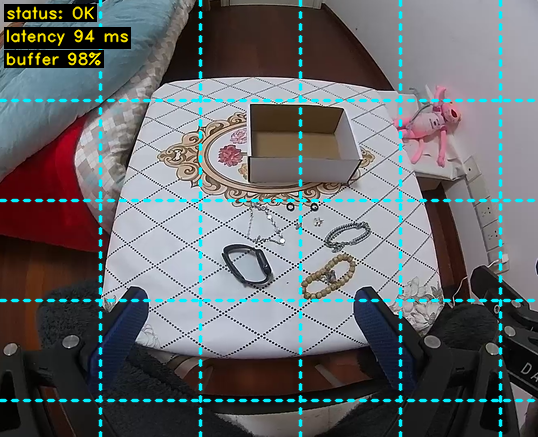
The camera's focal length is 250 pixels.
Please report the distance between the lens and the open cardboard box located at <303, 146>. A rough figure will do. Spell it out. Four hundred fifty-one millimetres.
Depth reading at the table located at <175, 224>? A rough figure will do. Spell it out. Three hundred seventy-six millimetres.
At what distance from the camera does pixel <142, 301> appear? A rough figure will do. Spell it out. Ninety-four millimetres.
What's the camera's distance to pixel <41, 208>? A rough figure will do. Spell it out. Four hundred twelve millimetres.
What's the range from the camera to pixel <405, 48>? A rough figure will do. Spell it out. Nine hundred seventeen millimetres.
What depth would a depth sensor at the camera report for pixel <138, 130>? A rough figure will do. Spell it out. Four hundred ninety-four millimetres.
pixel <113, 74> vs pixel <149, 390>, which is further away Pixel <113, 74>.
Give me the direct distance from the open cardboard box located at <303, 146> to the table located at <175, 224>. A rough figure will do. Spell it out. Two hundred sixty-seven millimetres.
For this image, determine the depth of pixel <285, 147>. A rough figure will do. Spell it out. Four hundred forty-seven millimetres.
